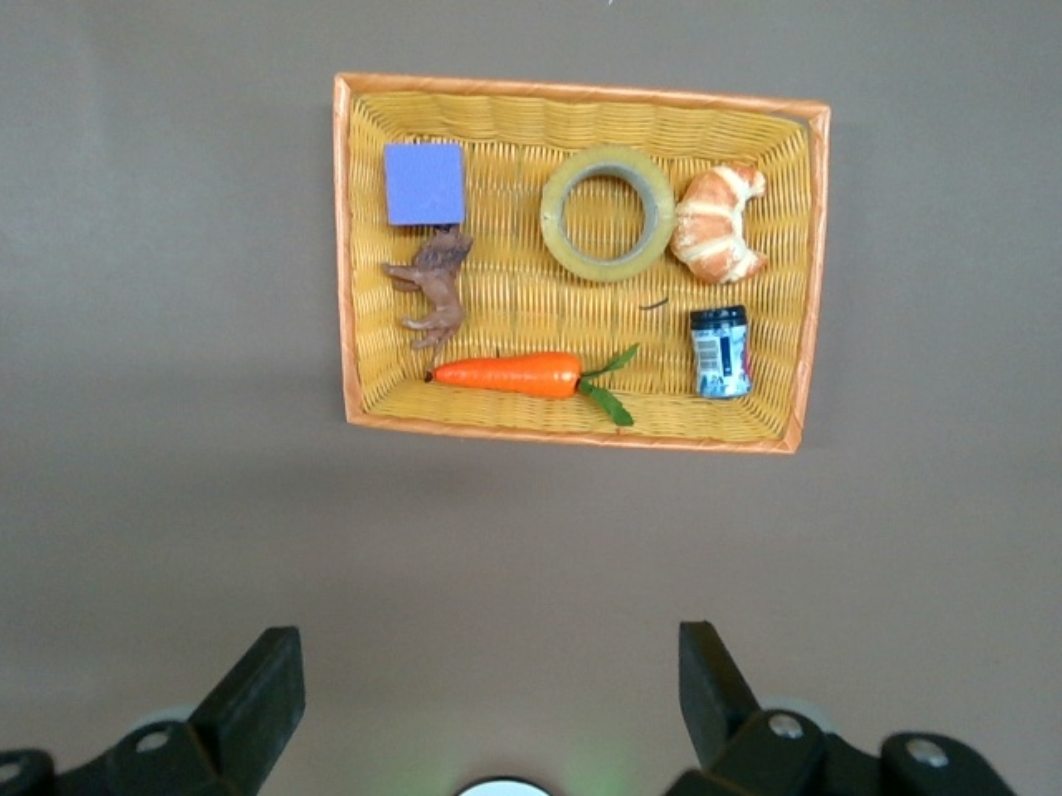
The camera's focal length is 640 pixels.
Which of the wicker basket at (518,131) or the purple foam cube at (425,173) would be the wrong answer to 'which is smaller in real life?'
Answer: The wicker basket
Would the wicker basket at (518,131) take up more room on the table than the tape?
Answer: Yes
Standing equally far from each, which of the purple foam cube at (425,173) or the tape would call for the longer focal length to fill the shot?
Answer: The purple foam cube
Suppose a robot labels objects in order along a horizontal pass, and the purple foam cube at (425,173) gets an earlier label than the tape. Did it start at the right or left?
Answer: Left
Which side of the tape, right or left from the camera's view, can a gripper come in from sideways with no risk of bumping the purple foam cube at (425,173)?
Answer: Right
